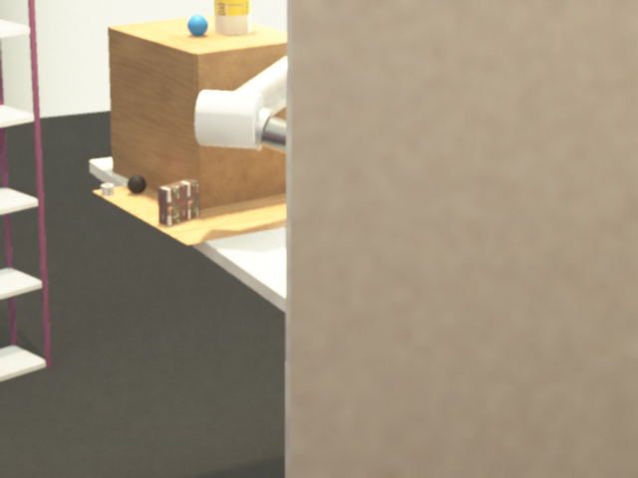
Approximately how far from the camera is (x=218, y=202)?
3187mm

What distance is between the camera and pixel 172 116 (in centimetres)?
317.6

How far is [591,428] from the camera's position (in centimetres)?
304.3

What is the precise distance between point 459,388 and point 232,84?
774 millimetres

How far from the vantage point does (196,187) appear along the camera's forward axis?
310.0cm

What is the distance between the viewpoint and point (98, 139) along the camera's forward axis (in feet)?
23.96

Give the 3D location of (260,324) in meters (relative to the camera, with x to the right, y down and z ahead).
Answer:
(-0.188, 0.275, 5.055)

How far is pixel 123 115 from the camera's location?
334.3 centimetres

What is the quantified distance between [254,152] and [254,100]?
0.953 ft

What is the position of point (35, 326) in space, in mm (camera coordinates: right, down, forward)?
(-909, 280, 5018)

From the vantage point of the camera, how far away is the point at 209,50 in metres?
3.10

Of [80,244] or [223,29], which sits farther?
[80,244]

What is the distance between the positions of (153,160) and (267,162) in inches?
9.62

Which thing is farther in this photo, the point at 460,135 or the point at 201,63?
the point at 201,63

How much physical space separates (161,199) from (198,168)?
12.4cm

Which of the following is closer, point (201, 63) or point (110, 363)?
point (201, 63)

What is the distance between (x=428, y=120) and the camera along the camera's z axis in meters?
2.67
